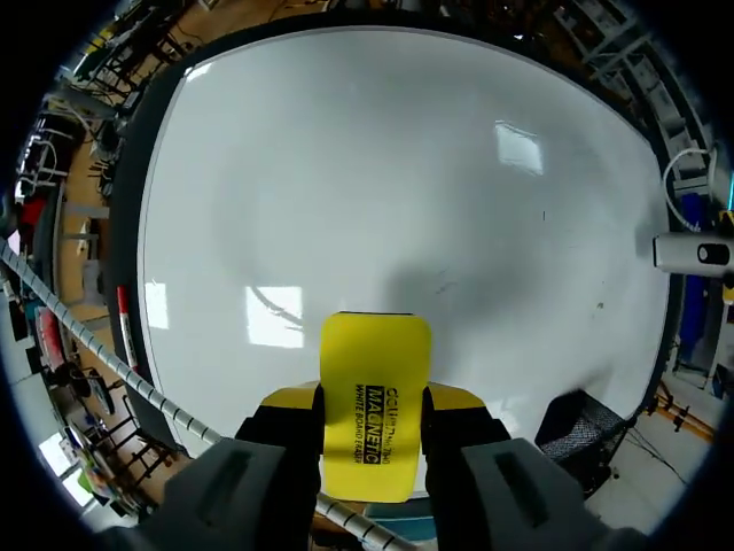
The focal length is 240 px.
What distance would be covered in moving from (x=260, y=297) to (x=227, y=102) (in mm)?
223

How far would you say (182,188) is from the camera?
18.5 cm

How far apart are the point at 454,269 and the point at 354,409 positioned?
139 millimetres

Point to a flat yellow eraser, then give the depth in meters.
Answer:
[375,356], 0.096 meters

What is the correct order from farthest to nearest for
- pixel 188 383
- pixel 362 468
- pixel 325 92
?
pixel 188 383, pixel 325 92, pixel 362 468

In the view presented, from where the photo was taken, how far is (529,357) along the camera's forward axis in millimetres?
197

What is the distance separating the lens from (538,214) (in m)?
0.186

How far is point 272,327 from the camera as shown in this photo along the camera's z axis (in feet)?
0.638

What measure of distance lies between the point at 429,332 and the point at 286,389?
65 mm

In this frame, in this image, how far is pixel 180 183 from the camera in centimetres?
18.4

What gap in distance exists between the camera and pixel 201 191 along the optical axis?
0.607 ft

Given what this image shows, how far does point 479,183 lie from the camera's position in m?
0.184

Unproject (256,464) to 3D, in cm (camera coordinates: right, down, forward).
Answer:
(-3.0, 4.8, 4.4)

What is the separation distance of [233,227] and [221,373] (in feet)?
0.476

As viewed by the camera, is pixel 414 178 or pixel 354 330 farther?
pixel 414 178

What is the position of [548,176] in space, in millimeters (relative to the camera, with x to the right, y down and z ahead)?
(180, -108, 182)

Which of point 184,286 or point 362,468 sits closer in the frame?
point 362,468

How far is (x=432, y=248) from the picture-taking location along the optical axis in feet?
0.621
